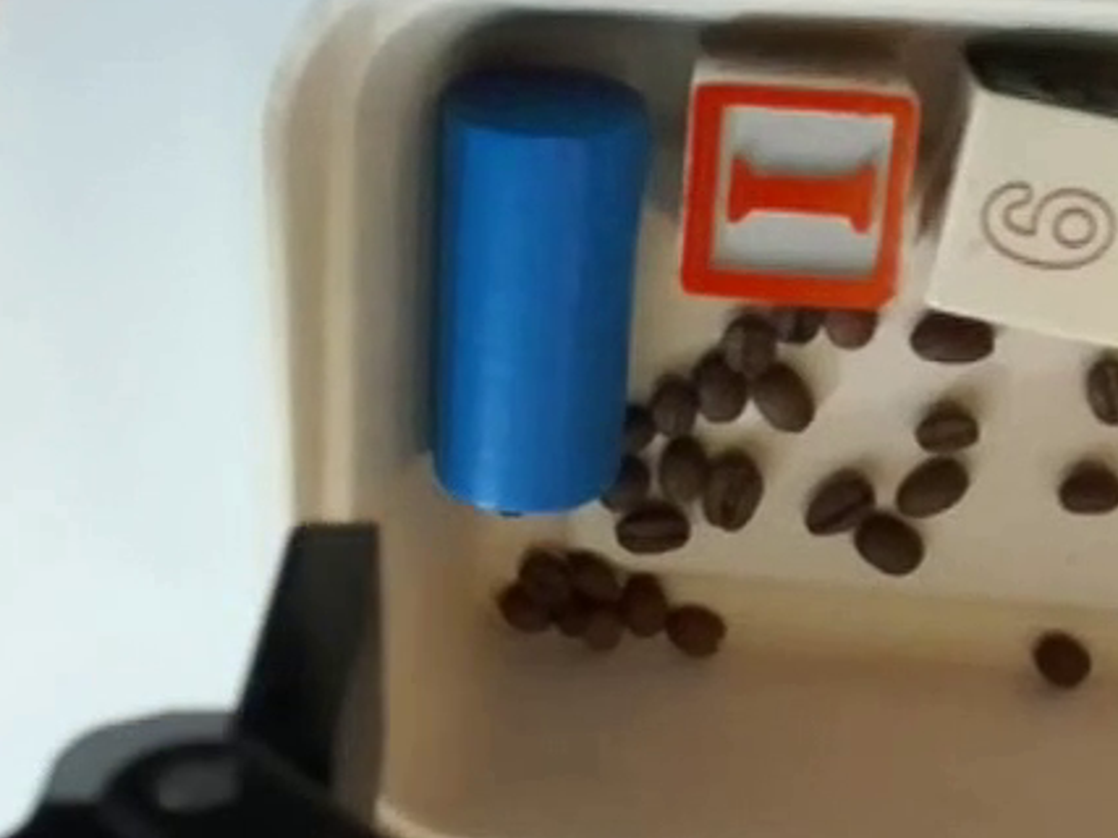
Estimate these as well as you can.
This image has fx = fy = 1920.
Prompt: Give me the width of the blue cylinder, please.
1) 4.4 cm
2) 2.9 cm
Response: 2

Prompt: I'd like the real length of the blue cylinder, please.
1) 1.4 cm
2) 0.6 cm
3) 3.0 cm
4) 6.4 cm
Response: 4

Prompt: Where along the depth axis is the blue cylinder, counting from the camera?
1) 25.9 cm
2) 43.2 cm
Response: 1

